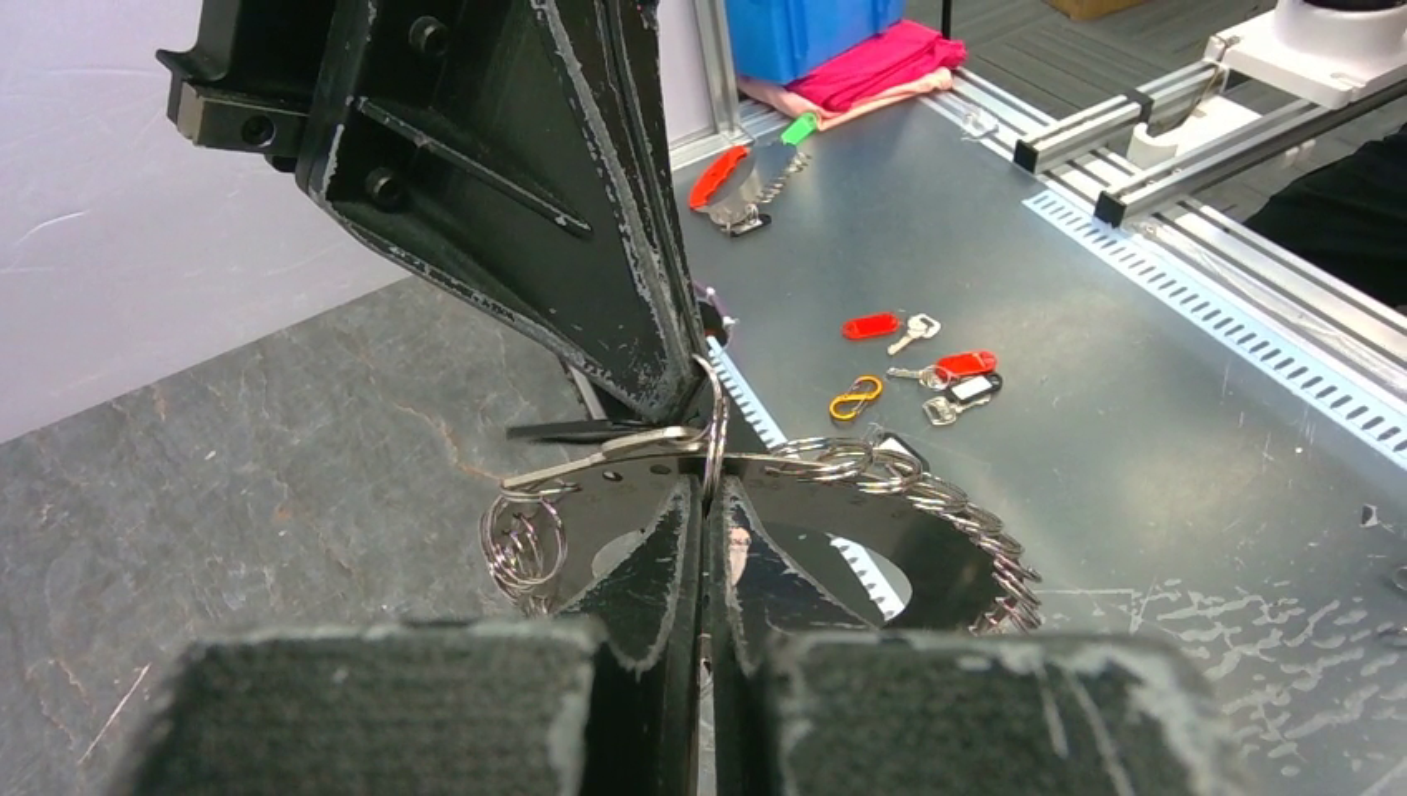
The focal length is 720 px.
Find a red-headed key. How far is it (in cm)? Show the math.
Location: (866, 327)
Opposite edges: (842, 331), (901, 321)
Apparent size = sqrt((901 - 842)^2 + (331 - 321)^2) = 60 px
Physical size ≈ 5.2 cm
Distance = focal length * physical size / apparent size = 720 * 5.2 / 60 = 62.4 cm
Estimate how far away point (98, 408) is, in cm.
72.7
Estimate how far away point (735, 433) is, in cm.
57.6
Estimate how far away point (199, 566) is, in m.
0.577
